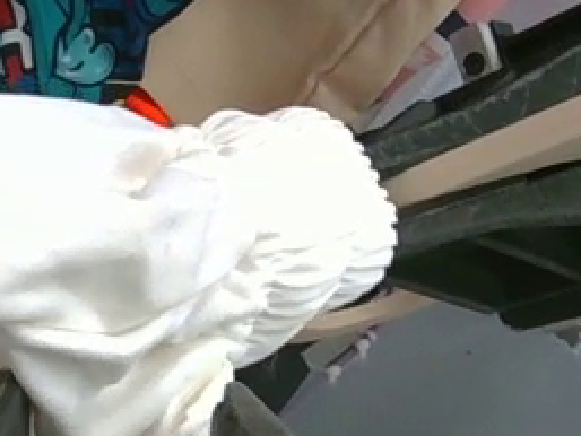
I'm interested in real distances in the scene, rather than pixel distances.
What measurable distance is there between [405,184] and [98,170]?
7.8 centimetres

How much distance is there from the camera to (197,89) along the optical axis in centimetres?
54.5

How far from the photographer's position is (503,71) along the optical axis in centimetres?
24.6

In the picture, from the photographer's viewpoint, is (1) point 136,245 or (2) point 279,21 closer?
(1) point 136,245

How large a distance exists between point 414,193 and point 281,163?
0.034m

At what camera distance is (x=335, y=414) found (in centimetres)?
65.5

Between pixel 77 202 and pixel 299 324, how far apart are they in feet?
0.190

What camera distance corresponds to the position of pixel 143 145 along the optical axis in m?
0.135

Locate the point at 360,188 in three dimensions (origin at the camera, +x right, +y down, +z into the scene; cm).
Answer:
(1.2, -0.5, 17.9)

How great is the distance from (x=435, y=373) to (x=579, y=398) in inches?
8.99

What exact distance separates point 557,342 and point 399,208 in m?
0.755

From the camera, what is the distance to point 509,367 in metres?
0.834

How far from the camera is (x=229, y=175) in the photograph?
152mm

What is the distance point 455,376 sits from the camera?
772 mm

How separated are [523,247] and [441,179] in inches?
1.24

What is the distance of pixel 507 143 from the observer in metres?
0.184

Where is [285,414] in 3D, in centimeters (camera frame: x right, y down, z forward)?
(-0.5, 12.3, 61.6)

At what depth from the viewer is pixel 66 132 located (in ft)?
0.420

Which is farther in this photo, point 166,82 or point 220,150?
point 166,82

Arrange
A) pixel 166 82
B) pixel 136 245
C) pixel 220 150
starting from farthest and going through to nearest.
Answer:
pixel 166 82
pixel 220 150
pixel 136 245

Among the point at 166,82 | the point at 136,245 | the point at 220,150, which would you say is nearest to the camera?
the point at 136,245

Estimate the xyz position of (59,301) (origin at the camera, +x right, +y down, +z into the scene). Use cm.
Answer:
(-2.9, 1.1, 12.1)
